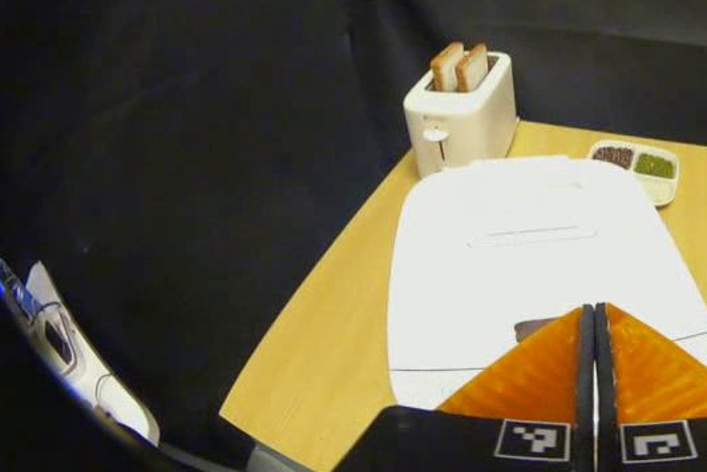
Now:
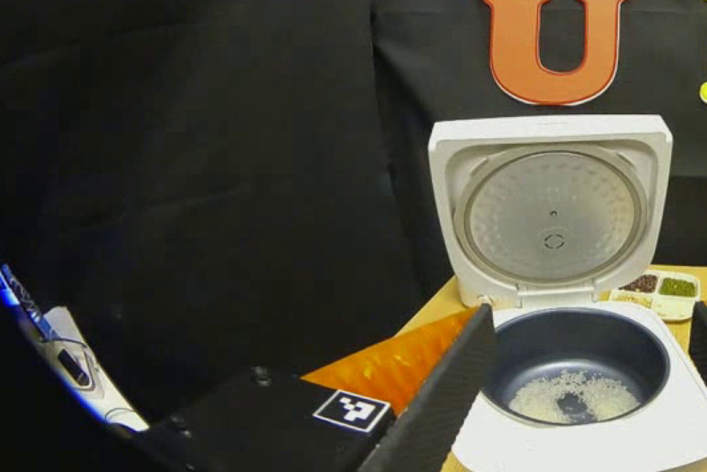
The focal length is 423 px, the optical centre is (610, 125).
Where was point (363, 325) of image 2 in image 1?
[322, 213]
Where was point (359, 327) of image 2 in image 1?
[318, 217]
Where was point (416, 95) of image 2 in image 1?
out of view
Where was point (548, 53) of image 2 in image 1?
out of view
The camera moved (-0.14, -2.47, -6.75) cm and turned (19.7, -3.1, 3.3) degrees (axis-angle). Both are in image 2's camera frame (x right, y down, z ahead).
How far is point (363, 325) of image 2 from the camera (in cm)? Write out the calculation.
Same point in image 1: (322, 213)
Lens distortion: too large to triangulate
Depth: about 75.8 cm
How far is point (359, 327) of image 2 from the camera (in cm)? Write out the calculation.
Same point in image 1: (318, 217)
Lens distortion: too large to triangulate
Depth: about 74.5 cm
